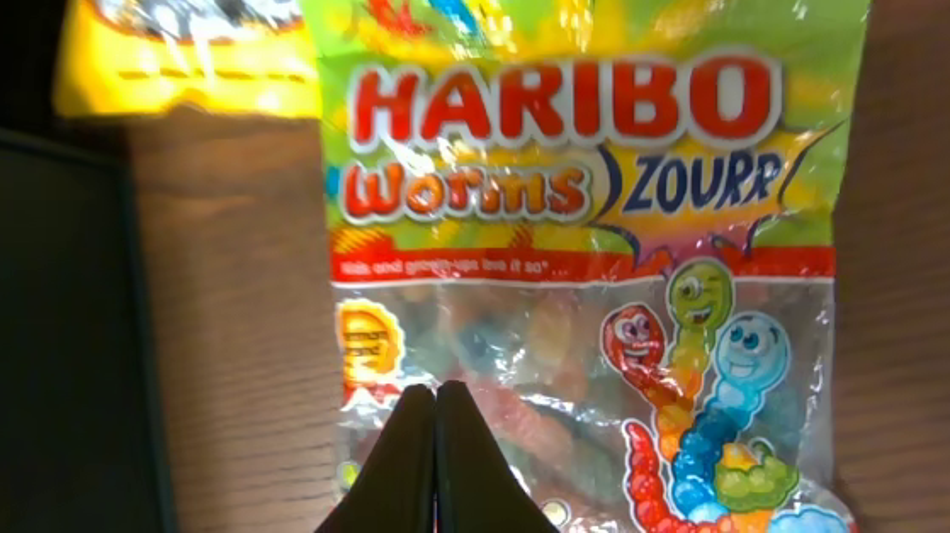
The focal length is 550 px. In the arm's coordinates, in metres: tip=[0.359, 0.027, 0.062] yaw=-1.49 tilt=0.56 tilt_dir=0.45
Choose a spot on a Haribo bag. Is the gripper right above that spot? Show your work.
Haribo bag: at (585, 263)
Spot straight below the gripper: (471, 375)
Gap right in the picture ≈ 0.029 m
Gap up in the picture ≈ 0.029 m
Picture right, in the arm's axes = (cos(yaw), sin(yaw)) = (cos(-1.49), sin(-1.49)) = (0.081, -0.997)
Picture up, in the arm's axes = (-sin(yaw), cos(yaw)) = (0.997, 0.081)
Move = gap right × picture right + gap up × picture up = 0.029 × (0.081, -0.997) + 0.029 × (0.997, 0.081) = (0.031, -0.027) m
New position = tip + move = (0.359, 0.027) + (0.031, -0.027) = (0.390, 0.000) m
Length of the move = √(0.031² + (-0.027)²) = 0.041 m
Lined up (within 0.02 m)? 0.041 ≥ 0.02, so no
